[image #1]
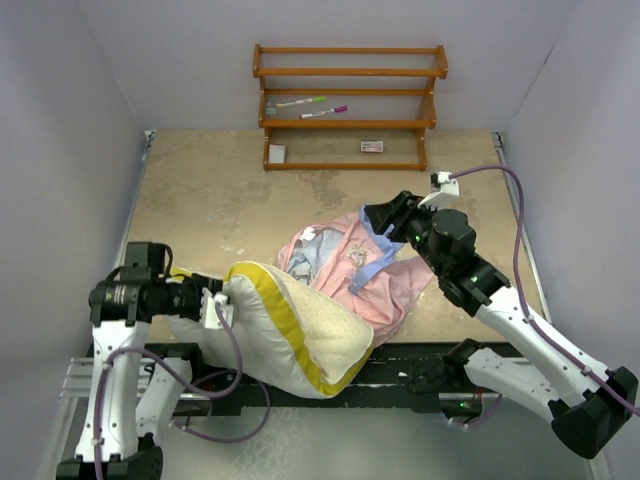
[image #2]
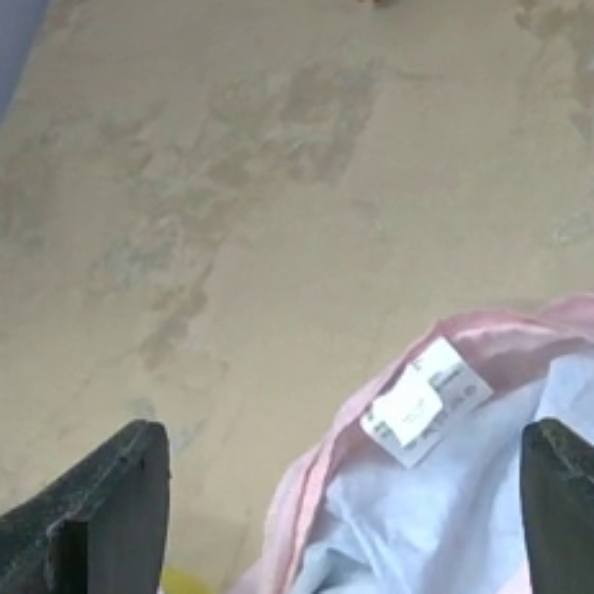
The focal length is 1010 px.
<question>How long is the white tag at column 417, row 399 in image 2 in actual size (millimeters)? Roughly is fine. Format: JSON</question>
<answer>{"result_mm": 50}</answer>
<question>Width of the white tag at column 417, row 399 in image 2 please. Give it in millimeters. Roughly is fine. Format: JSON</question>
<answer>{"result_mm": 28}</answer>
